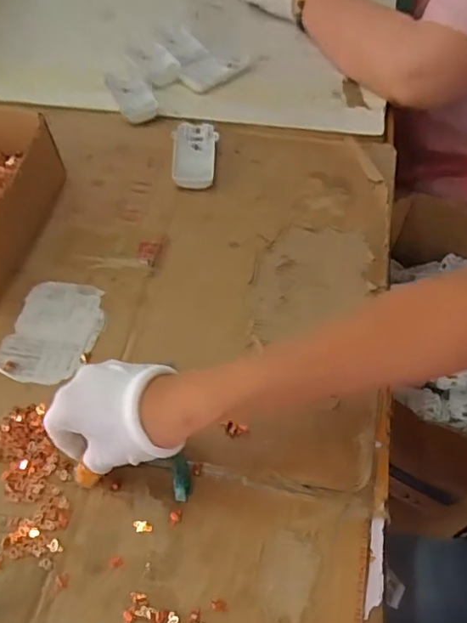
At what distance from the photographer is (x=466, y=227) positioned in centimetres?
82.2

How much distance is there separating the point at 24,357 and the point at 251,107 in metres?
0.409

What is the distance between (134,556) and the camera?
37.8cm

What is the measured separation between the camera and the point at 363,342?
0.372 m

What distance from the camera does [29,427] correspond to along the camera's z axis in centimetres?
45.4

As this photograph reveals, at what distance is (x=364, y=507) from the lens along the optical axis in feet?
1.300

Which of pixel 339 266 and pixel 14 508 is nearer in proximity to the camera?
pixel 14 508

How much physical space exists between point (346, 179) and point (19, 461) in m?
0.447

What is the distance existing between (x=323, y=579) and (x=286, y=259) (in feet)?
1.076

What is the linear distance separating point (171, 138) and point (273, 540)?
1.550ft

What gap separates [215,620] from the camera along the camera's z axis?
1.130 feet

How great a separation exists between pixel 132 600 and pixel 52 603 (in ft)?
0.193

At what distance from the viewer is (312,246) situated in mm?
591

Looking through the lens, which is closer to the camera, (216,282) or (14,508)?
(14,508)

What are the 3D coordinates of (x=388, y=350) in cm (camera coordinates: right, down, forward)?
(10.9, 3.1, 37.1)

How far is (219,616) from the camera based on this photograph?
0.346 m

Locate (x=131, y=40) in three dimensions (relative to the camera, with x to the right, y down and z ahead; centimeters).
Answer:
(-12.3, -32.0, 80.2)

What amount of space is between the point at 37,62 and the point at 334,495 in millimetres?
675

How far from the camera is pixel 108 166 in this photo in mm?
669

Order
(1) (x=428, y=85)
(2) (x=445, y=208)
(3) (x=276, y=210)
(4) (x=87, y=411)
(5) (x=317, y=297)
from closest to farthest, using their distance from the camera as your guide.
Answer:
(4) (x=87, y=411) → (5) (x=317, y=297) → (3) (x=276, y=210) → (1) (x=428, y=85) → (2) (x=445, y=208)

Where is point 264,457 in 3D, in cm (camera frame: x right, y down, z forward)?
(2.7, 12.5, 43.3)

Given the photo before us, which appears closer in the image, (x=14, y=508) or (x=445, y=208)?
(x=14, y=508)

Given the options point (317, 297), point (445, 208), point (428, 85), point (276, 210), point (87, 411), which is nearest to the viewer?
point (87, 411)
